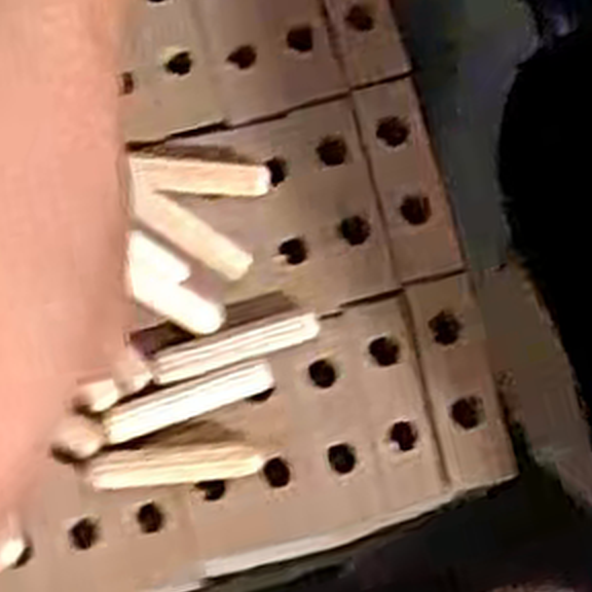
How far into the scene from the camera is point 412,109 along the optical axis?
0.34 m

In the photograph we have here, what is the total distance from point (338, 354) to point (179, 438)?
43 mm

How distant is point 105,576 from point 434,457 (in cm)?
8.1

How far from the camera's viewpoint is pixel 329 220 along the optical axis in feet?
1.09

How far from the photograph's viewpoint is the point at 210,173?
1.072ft

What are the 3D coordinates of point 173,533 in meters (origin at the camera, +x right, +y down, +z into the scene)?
(-0.028, 0.055, 0.315)

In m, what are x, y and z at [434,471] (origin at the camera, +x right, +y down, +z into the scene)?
(0.033, 0.041, 0.321)

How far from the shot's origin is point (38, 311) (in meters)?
0.23

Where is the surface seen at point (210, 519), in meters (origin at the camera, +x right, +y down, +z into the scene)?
(-0.020, 0.052, 0.316)

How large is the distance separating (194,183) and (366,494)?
0.09 m

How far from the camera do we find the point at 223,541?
31.6cm

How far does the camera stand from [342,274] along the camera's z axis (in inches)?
12.96

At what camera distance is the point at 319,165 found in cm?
33.5

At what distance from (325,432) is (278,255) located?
0.145 feet

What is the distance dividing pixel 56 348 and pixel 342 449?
0.11 m

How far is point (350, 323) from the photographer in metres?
0.33

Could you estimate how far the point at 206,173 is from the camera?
0.33 meters

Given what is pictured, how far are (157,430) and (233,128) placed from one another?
0.254 feet
